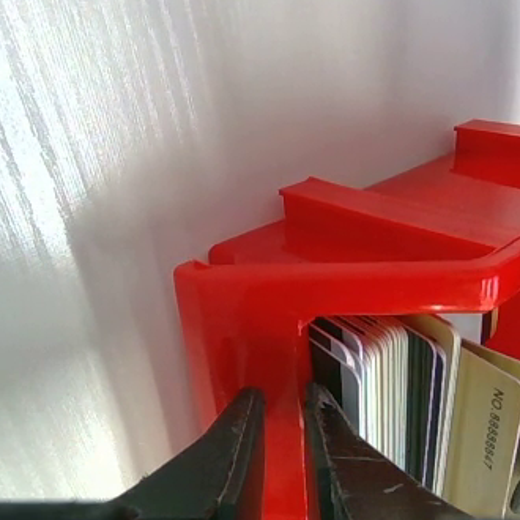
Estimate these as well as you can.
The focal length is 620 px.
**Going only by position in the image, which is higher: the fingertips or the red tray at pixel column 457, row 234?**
The red tray at pixel column 457, row 234 is higher in the image.

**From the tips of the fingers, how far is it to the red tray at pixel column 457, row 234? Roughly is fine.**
0.06 m in a straight line.

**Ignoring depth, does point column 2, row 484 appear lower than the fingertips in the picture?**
Yes.

